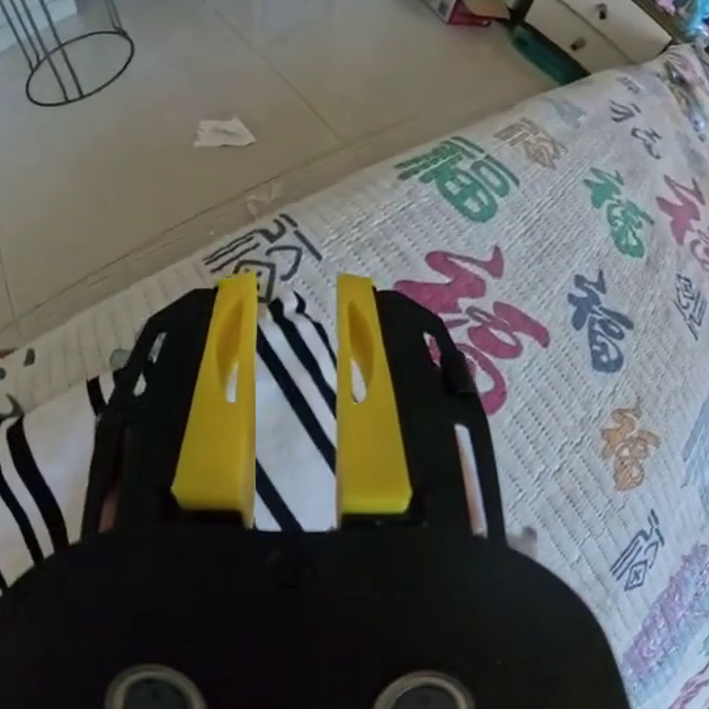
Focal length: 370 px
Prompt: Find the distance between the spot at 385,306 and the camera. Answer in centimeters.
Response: Roughly 10.2 centimeters

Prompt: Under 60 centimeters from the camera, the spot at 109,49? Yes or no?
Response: No

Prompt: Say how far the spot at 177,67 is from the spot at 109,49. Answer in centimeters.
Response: Roughly 30.5 centimeters

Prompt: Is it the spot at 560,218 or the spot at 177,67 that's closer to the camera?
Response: The spot at 560,218

